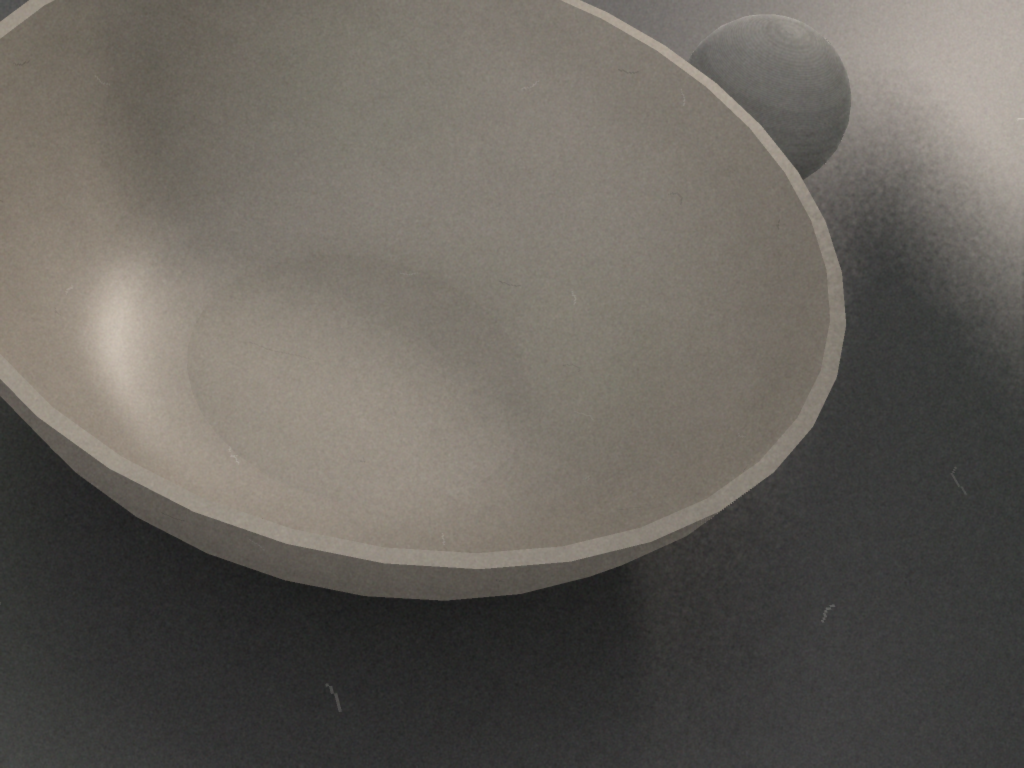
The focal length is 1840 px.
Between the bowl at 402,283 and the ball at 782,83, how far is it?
97 mm

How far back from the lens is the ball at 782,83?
404 mm

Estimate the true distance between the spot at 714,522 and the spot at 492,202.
85 mm

